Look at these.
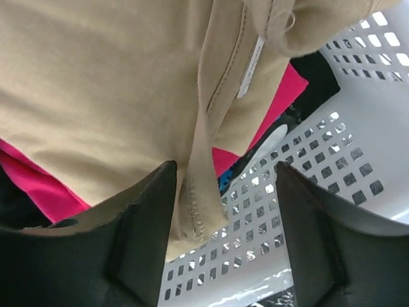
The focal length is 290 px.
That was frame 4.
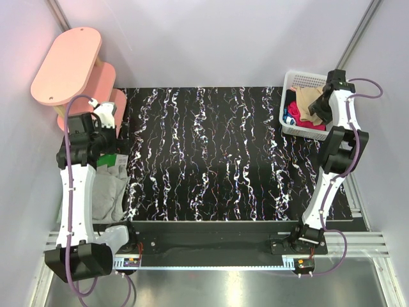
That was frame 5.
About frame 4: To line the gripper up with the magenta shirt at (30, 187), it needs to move 0.114 m to the left.
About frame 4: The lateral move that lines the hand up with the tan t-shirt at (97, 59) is 0.058 m to the left.
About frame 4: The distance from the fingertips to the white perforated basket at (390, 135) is 0.088 m.
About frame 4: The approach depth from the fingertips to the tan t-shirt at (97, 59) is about 0.031 m.
